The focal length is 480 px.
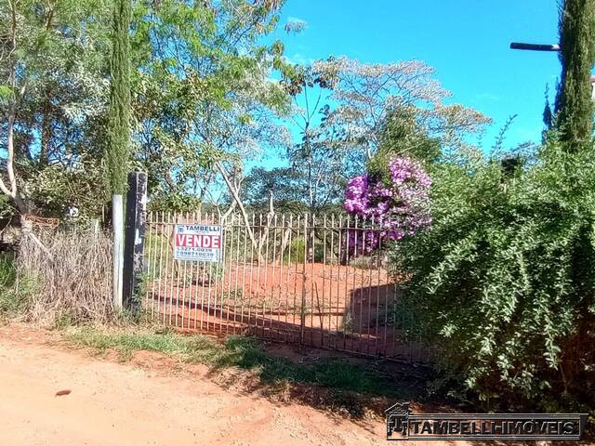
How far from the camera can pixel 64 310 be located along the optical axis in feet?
26.0

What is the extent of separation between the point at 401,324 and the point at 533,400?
179 centimetres

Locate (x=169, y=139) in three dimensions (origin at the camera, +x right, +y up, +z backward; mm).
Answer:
(-3060, 1991, -11406)

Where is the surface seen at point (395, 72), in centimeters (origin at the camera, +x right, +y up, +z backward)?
(414, 637, -2011)

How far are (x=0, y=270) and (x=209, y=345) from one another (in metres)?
5.03

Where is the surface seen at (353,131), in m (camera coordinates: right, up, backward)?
(2.44, 3.97, -20.64)

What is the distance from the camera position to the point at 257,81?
15109 millimetres

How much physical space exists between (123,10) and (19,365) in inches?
244

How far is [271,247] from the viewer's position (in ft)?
29.8

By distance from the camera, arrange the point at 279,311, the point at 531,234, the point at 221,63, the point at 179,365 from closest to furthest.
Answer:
1. the point at 531,234
2. the point at 179,365
3. the point at 279,311
4. the point at 221,63

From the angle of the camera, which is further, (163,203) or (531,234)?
(163,203)

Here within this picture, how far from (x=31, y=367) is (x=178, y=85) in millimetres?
7860

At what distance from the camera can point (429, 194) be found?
15.6 feet

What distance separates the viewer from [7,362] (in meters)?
6.09

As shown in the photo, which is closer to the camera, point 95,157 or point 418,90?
point 95,157

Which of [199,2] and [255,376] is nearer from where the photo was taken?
[255,376]

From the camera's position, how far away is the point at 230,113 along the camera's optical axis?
1546 cm

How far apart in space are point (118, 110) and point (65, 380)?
495cm

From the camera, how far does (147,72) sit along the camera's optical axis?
1232 cm

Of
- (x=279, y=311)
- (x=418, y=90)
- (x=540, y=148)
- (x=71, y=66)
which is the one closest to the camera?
(x=540, y=148)

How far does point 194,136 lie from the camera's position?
13.7 metres

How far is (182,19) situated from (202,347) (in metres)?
9.40

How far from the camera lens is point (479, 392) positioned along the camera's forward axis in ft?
14.4
